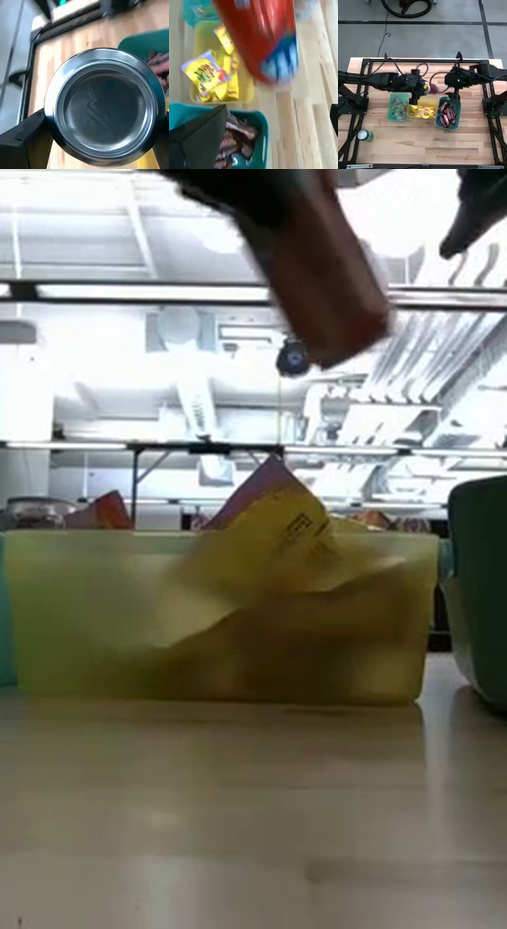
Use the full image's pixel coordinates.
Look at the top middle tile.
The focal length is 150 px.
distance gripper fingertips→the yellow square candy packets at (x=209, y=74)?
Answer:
24.4 cm
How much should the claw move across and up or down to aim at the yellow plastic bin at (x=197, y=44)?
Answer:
16.5 cm left; 2.0 cm up
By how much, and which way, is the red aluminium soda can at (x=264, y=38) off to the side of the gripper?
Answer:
1.3 cm left
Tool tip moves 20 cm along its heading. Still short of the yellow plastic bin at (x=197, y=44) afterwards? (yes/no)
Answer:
yes
